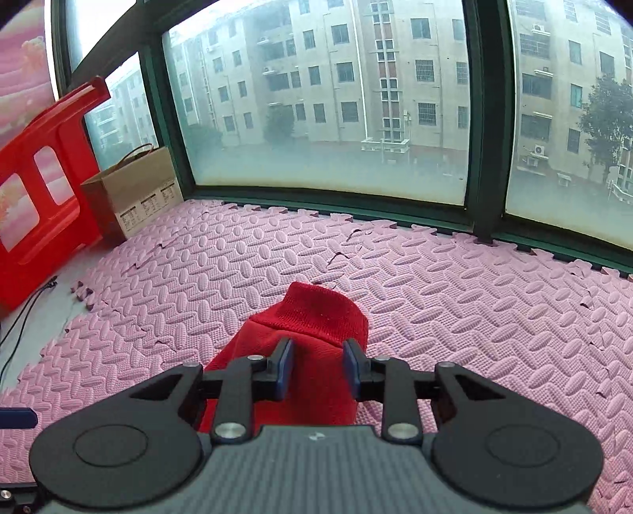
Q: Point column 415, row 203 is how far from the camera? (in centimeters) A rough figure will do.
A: 40
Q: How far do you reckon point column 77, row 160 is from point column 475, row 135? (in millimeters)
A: 737
